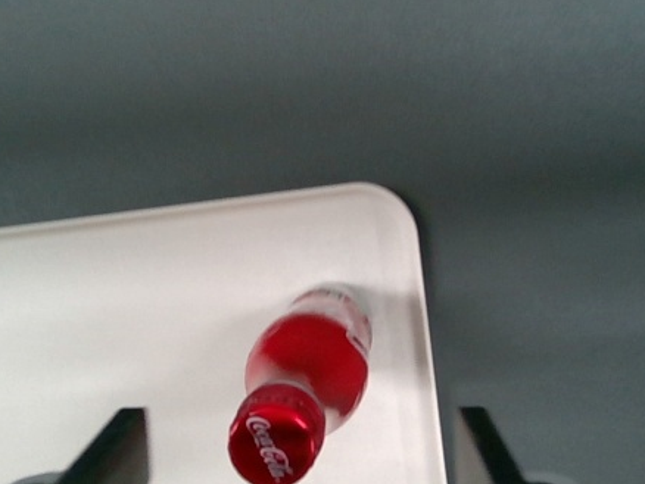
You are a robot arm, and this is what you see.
Operator: How far off is the coke bottle @ column 299, row 381 from whoever took this picture in mm?
Robot: 226 millimetres
Operator: Find the distance between point column 175, row 211 and the camera. Measure in mm.
Robot: 354 millimetres
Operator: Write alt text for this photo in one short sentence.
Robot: A small Coca-Cola bottle with a red cap sits on a white tray on a dark grey surface.
Operator: I'd like the distance from the camera to point column 538, row 344. Measure in mm.
Robot: 343 millimetres
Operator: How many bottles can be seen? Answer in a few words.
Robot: Just one bottle
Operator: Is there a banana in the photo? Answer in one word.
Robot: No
